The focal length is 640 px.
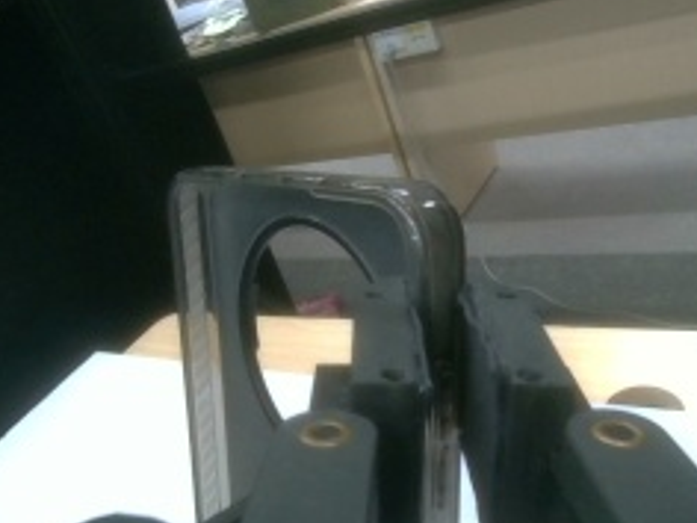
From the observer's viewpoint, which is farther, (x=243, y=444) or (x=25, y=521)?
(x=25, y=521)

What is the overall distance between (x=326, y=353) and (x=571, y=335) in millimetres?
215

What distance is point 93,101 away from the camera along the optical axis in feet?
4.800

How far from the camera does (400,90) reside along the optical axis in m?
1.751

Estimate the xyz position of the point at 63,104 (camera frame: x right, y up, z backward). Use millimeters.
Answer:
(-642, 352, -1486)

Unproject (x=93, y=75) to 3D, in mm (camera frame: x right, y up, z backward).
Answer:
(-560, 408, -1448)

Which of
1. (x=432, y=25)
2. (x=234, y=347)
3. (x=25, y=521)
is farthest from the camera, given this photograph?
(x=432, y=25)

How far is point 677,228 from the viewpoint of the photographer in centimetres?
166.8

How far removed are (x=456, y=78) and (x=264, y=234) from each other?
5.290 feet

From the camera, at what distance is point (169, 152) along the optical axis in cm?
153.3

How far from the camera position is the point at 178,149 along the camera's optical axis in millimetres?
1522

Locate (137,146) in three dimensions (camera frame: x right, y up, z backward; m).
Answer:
(-0.493, 0.268, -1.535)

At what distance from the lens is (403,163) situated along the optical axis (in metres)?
1.877

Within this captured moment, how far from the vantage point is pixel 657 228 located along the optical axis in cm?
170.2

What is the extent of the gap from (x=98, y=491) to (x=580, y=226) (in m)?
1.629

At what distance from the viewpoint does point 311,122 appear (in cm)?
194.3

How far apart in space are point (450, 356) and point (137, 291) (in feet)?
5.281

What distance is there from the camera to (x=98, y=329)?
1.539 meters

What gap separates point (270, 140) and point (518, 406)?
2.041 metres

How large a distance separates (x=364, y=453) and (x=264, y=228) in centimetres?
9.1

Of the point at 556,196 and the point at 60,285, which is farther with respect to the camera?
the point at 556,196

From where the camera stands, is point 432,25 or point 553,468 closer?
point 553,468

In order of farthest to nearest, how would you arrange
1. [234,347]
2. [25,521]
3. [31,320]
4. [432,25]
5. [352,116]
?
[352,116], [432,25], [31,320], [25,521], [234,347]
